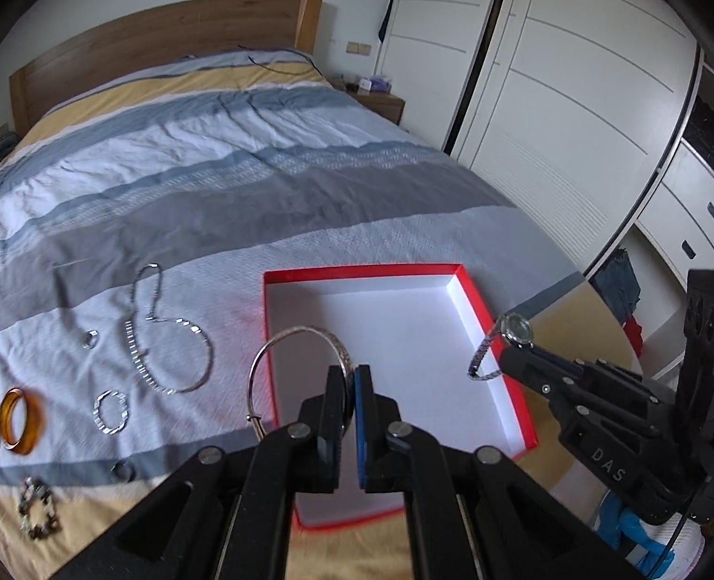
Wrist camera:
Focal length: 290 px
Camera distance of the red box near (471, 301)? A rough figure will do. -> Judging by eye, the red box near (471, 301) is 11 inches from the camera.
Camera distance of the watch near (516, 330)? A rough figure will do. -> Judging by eye, the watch near (516, 330) is 6 inches from the camera.
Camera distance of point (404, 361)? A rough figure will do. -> Judging by eye, point (404, 361) is 10 inches from the camera.
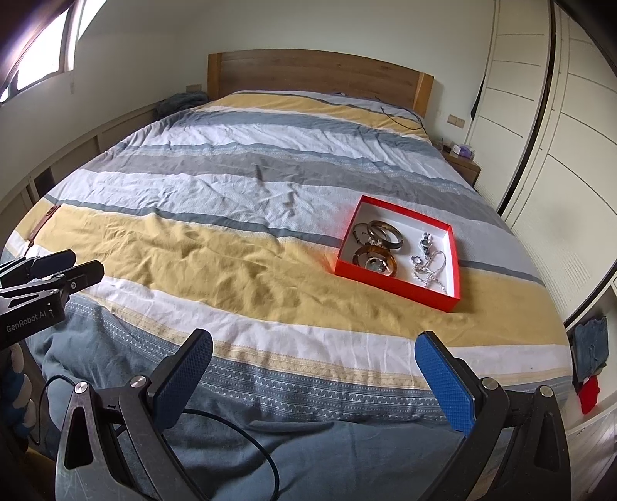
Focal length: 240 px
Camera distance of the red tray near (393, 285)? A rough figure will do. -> Judging by eye, the red tray near (393, 285) is 13 inches from the camera.
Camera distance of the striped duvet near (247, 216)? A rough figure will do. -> Judging by eye, the striped duvet near (247, 216) is 17 inches from the camera.
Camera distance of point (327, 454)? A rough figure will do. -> Judging by eye, point (327, 454) is 7 inches from the camera.
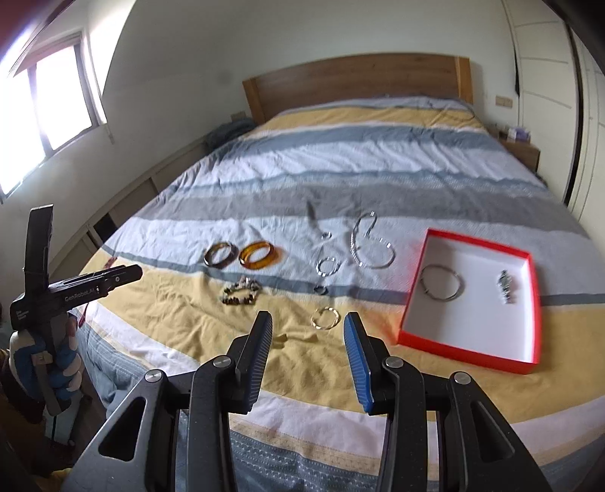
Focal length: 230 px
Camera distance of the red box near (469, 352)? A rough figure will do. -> Judging by eye, the red box near (469, 352) is 8 inches from the camera.
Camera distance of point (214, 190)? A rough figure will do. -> Judging by eye, point (214, 190) is 32 inches from the camera.
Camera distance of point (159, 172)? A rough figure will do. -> Judging by eye, point (159, 172) is 57 inches from the camera.
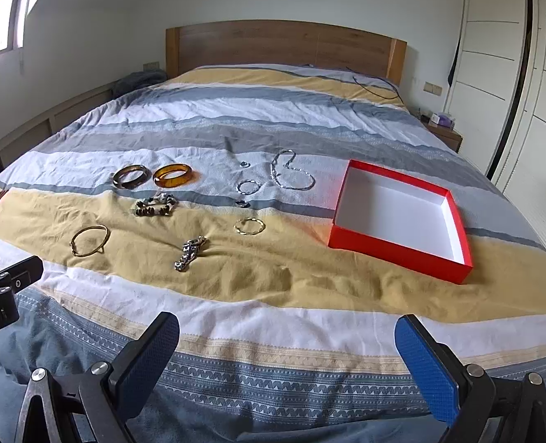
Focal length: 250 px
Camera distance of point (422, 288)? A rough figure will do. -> Judging by eye, point (422, 288) is 10 inches from the camera.
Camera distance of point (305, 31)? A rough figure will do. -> Judging by eye, point (305, 31) is 57 inches from the camera.
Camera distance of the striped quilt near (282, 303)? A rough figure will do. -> Judging by eye, the striped quilt near (282, 303) is 10 inches from the camera.
